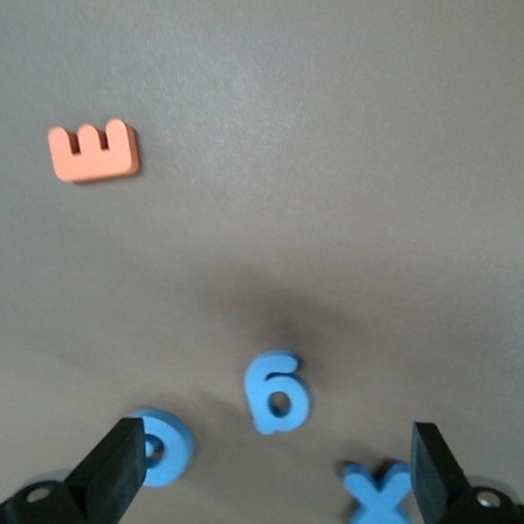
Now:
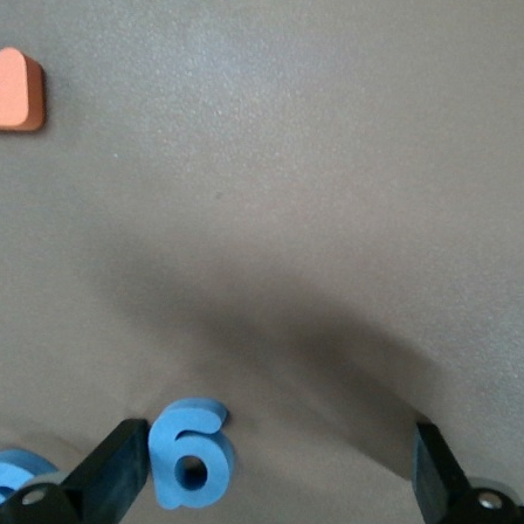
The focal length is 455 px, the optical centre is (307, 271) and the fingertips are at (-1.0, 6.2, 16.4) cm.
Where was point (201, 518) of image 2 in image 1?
[292, 439]
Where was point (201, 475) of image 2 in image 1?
[287, 406]
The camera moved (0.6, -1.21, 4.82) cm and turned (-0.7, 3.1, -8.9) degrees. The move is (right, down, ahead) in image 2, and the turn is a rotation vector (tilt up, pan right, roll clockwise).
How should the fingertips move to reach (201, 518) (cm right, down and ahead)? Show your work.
Same point in image 1: (292, 439)
Lens distortion: small
Without the rotation = (292, 439) rotated by (0.7, -3.1, 8.9) degrees = (242, 427)
Shift in y = 427 - 518 = -91 px
Pixels from centre = 427 - 271 = 156 px
Depth = (focal length · move down - pixels from centre · move ahead) / shift = (455 · (-1.21) - 156 · 4.82) / (-91) = (-550.55 - 751.92) / (-91) = -1302.47 / (-91) = 14.3 cm
Right of the camera ≈ -3.4 cm
Down from the camera ≈ 7.9 cm
Offset = (right, down, depth) - fingertips = (-3.4, 7.9, 14.3) - (-1.0, 6.2, 16.4) = (-2.4, 1.7, -2.1) cm
Would the fingertips close on that exact spot? maybe
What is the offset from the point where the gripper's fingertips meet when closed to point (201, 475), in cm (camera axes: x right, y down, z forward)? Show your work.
Same point in image 1: (287, 406)
Lens distortion: small
Without the rotation = (287, 406) rotated by (0.7, -3.1, 8.9) degrees = (242, 394)
Shift in y = 394 - 475 = -81 px
Pixels from centre = 394 - 271 = 123 px
Depth = (focal length · move down - pixels from centre · move ahead) / shift = (455 · (-1.21) - 123 · 4.82) / (-81) = (-550.55 - 592.86) / (-81) = -1143.41 / (-81) = 14.1 cm
Right of the camera = (x - centre x) · depth / focal length = (201 - 307) · 14.1 / 455 = -3.3 cm
Down from the camera = (y - centre y) · depth / focal length = (475 - 271) · 14.1 / 455 = 6.3 cm
Offset = (right, down, depth) - fingertips = (-3.3, 6.3, 14.1) - (-1.0, 6.2, 16.4) = (-2.3, 0.1, -2.3) cm
Would the fingertips close on that exact spot? maybe
